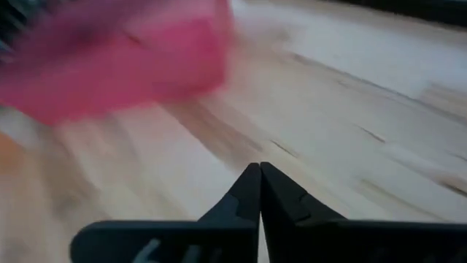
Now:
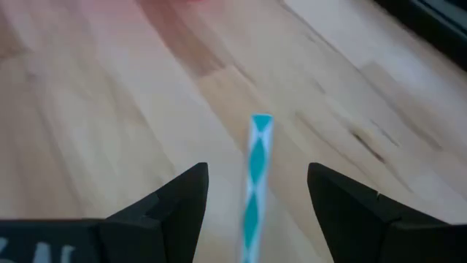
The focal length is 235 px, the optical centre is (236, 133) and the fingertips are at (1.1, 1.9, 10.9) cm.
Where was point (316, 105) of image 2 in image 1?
[379, 161]
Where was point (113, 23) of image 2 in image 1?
[151, 134]
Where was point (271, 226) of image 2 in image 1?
out of view
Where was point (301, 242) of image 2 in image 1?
out of view
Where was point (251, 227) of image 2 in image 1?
out of view
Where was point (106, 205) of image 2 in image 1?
out of view
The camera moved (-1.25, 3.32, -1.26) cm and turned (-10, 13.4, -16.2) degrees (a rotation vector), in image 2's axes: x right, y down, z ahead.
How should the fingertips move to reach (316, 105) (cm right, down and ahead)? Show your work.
In image 1: (379, 161)
Lens distortion: small
Corrected for the turn = (379, 161) rotated by (10, -13.4, 16.2) degrees = (305, 147)
Shift in y = 147 − 105 = 42 px
Pixels from centre = 147 − 133 = 14 px
Depth = (focal length × move down − pixels from centre × move ahead) ÷ shift = (235 × 3.32 − 14 × (-1.26)) ÷ 42 = (780.2 − (-17.64)) ÷ 42 = 797.84 ÷ 42 = 19.0 cm
Right of the camera = (x − centre x) × depth ÷ focal length = (316 − 236) × 19.0 ÷ 235 = 6.5 cm
Down from the camera = (y − centre y) × depth ÷ focal length = (105 − 133) × 19.0 ÷ 235 = -2.3 cm
From the fingertips = (right, down, depth) − fingertips = (6.5, -2.3, 19.0) − (1.1, 1.9, 10.9) = (5.4, -4.2, 8.1) cm
Between the fingers? no
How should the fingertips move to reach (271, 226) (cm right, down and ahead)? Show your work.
In image 1: out of view, so can't triangulate
Depth by eye ≈ 14.2 cm
Right of the camera = (x − centre x) × depth ÷ focal length = (271 − 236) × 14.2 ÷ 235 = 2.1 cm
Down from the camera = (y − centre y) × depth ÷ focal length = (226 − 133) × 14.2 ÷ 235 = 5.6 cm
From the fingertips = (right, down, depth) − fingertips = (2.1, 5.6, 14.2) − (1.1, 1.9, 10.9) = (1.0, 3.7, 3.3) cm
Between the fingers? no
